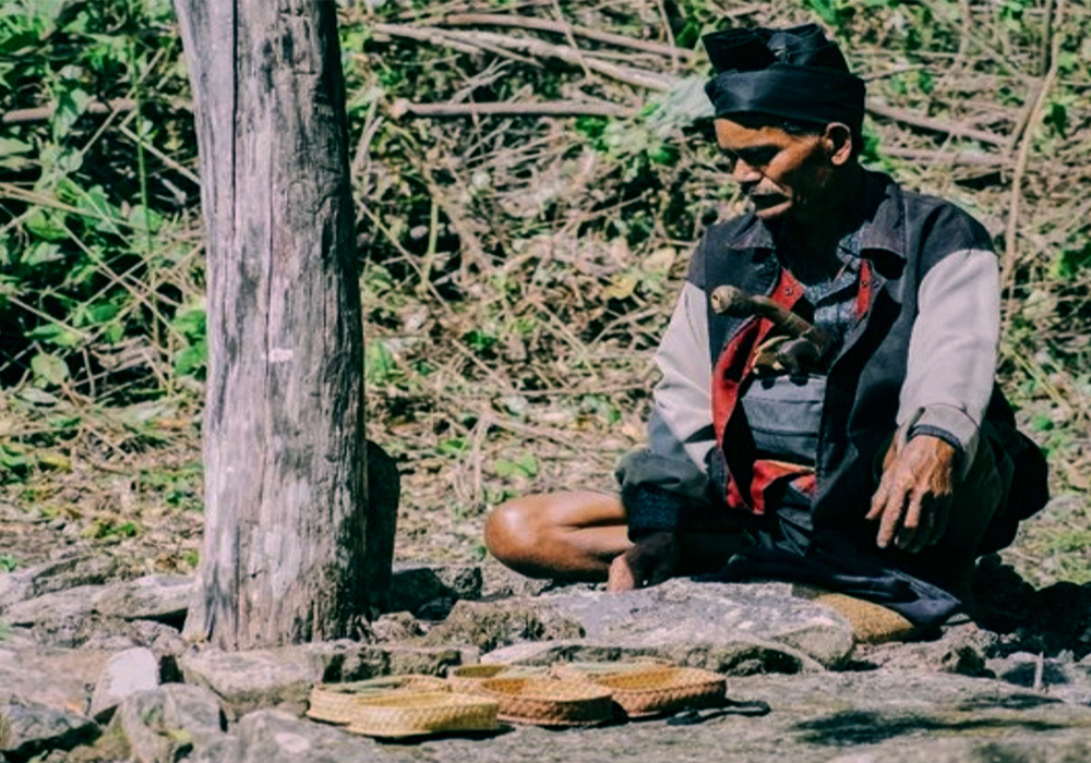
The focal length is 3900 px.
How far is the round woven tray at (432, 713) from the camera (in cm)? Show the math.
Endpoints: (348, 723), (498, 710)
Actual span ≈ 25.5 cm
Span in the image = √((498 - 348)² + (723 - 710)²) = 151 px
Distance = focal length · actual span / span in the image = 3900 · 25.5 / 151 = 658.6 cm
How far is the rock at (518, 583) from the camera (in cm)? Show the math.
Endpoints: (482, 585), (553, 582)
Actual span ≈ 18.0 cm
Span in the image = √((553 - 482)² + (585 - 582)²) = 71 px
Distance = focal length · actual span / span in the image = 3900 · 18.0 / 71 = 988.7 cm
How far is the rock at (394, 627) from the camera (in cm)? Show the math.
Endpoints: (371, 631), (421, 624)
Actual span ≈ 10.6 cm
Span in the image = √((421 - 371)² + (631 - 624)²) = 50 px
Distance = focal length · actual span / span in the image = 3900 · 10.6 / 50 = 826.8 cm
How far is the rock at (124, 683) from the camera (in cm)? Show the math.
Endpoints: (88, 710), (160, 666)
Actual span ≈ 15.6 cm
Span in the image = √((160 - 88)² + (710 - 666)²) = 84 px
Distance = focal length · actual span / span in the image = 3900 · 15.6 / 84 = 724.3 cm
